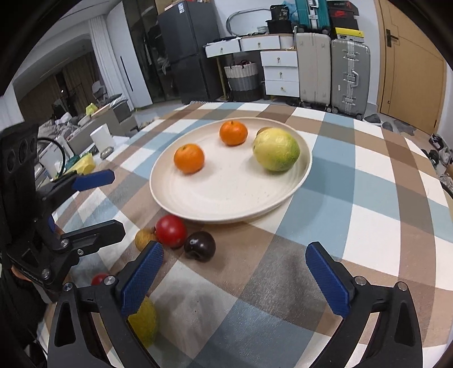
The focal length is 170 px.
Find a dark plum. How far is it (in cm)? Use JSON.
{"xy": [200, 245], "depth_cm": 14.7}
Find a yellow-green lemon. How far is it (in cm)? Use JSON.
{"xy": [276, 149], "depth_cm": 18.7}
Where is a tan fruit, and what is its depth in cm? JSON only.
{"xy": [143, 238], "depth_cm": 15.4}
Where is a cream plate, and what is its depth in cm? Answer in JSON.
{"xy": [226, 198], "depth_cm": 20.7}
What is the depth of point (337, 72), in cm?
110.4
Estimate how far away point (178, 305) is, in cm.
13.0
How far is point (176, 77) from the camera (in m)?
2.04
